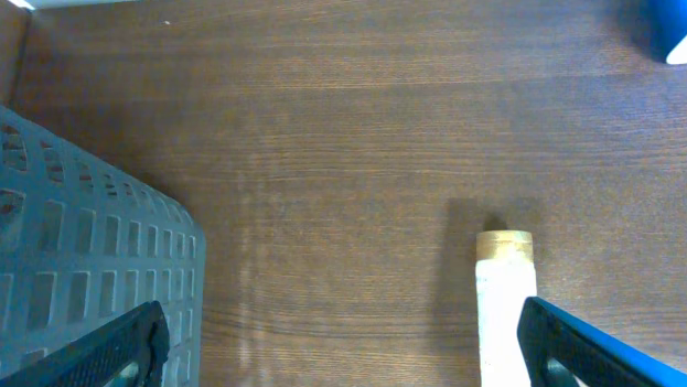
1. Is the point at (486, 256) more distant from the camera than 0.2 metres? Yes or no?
yes
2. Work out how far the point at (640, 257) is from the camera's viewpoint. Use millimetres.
It's roughly 340 millimetres from the lens.
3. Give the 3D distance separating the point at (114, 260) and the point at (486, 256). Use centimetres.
Close to 29.6 centimetres.
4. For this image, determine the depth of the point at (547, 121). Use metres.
Around 0.379 metres.
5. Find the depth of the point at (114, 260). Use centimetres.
Close to 23.4 centimetres.
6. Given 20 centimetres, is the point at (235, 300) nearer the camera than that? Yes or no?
no
